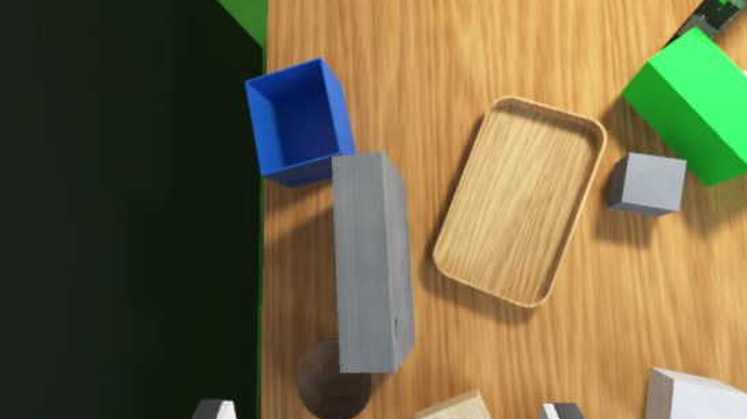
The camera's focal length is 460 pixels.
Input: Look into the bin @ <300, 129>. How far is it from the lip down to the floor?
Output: Around 84 millimeters.
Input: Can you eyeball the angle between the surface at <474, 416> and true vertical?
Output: Around 90°.
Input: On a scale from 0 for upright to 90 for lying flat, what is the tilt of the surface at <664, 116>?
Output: Around 0°.
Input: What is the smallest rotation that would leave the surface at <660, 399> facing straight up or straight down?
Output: Around 90°.
